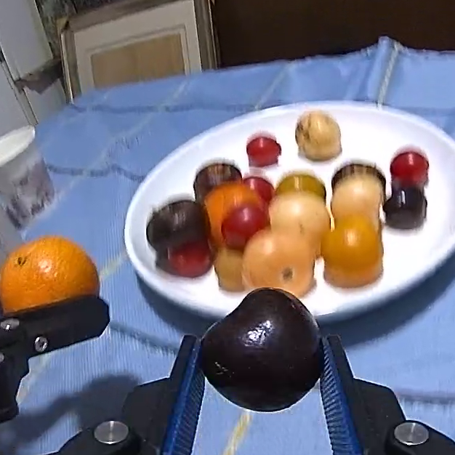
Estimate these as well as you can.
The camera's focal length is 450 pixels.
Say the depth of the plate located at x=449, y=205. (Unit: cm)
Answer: 28.9
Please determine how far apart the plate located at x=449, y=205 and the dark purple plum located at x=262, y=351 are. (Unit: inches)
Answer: 9.0
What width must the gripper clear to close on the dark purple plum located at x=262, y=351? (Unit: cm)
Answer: 3.1
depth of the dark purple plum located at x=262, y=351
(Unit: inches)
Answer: 4.2
